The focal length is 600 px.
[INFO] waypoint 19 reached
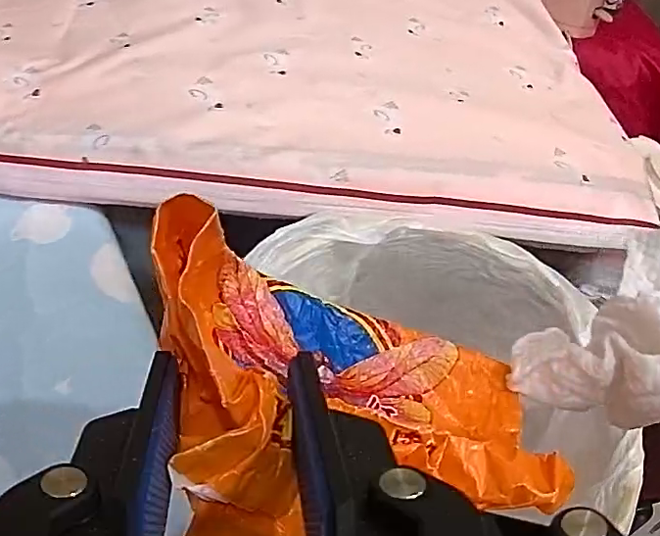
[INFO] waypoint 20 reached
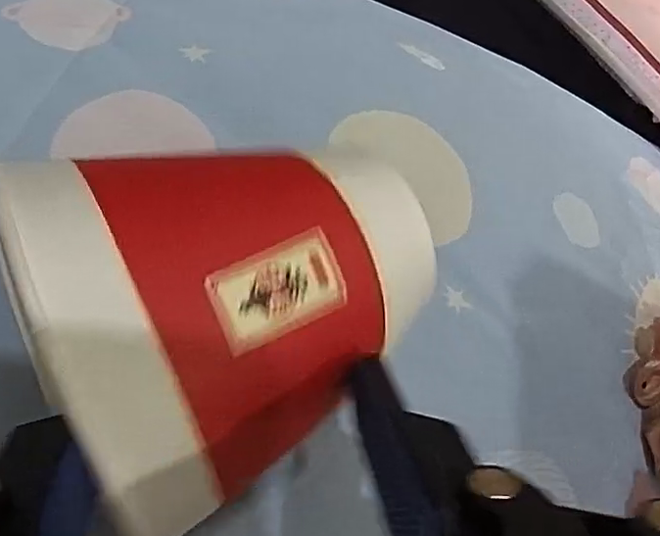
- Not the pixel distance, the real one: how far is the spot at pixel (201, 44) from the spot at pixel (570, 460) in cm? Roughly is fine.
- Approx. 18 centimeters.
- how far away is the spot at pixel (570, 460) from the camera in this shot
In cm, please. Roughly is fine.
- Approx. 17 centimeters.
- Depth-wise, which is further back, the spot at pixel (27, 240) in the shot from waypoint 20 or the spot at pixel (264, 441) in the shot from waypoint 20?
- The spot at pixel (264, 441) in the shot from waypoint 20.
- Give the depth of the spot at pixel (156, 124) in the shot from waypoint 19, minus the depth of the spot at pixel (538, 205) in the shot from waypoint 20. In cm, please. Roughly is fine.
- 14 centimeters.
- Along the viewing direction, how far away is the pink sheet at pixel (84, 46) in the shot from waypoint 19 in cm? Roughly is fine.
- Approx. 40 centimeters.
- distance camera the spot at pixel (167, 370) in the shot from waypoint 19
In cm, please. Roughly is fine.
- Approx. 11 centimeters.
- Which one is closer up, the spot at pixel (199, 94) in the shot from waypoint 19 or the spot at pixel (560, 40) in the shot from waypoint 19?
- The spot at pixel (199, 94) in the shot from waypoint 19.
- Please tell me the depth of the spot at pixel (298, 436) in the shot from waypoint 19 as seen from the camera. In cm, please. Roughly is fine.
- Approx. 10 centimeters.
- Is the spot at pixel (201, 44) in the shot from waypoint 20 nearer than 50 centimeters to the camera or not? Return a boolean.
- True
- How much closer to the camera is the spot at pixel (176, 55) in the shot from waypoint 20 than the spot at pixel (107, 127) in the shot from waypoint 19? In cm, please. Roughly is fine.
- 16 centimeters.
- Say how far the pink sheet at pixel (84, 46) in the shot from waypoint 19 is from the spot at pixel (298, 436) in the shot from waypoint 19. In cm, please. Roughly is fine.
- Approx. 40 centimeters.
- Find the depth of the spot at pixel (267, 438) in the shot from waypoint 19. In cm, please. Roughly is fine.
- Approx. 11 centimeters.
